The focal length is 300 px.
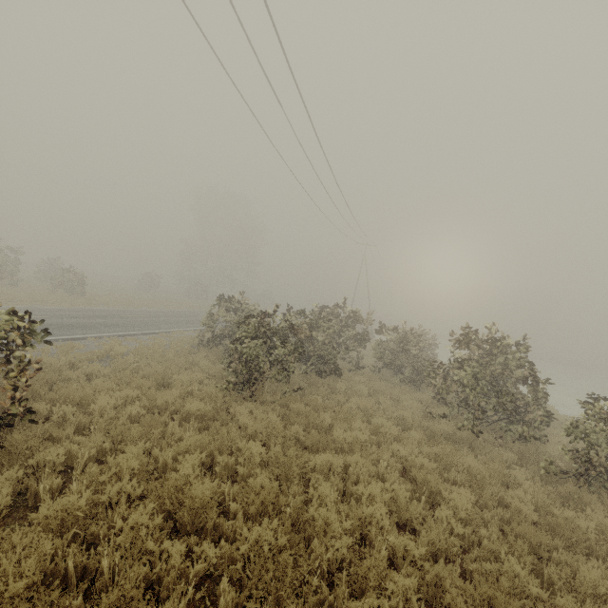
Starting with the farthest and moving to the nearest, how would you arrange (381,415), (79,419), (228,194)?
1. (228,194)
2. (381,415)
3. (79,419)

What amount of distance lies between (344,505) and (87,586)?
3656 millimetres

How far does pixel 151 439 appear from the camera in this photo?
20.1ft

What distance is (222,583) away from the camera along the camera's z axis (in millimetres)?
3648

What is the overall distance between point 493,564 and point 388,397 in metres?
7.63

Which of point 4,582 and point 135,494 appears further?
point 135,494

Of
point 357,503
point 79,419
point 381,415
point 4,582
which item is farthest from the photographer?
point 381,415

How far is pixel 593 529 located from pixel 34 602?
8421 millimetres

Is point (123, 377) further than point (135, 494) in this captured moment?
Yes

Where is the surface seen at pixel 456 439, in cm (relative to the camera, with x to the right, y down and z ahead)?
(464, 412, 926)

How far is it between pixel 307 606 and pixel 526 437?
27.4ft

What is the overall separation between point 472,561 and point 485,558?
0.80 feet

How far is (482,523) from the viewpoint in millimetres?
5574

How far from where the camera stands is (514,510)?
597cm

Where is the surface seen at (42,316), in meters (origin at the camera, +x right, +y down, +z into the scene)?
(-12.73, 0.62, 14.79)

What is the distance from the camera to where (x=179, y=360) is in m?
11.6

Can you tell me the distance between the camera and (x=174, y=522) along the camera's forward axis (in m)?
4.63

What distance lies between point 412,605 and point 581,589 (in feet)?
8.80

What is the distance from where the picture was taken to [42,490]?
439 cm

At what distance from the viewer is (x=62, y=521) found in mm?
4008

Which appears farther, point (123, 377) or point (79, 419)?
point (123, 377)

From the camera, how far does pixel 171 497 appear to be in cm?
472
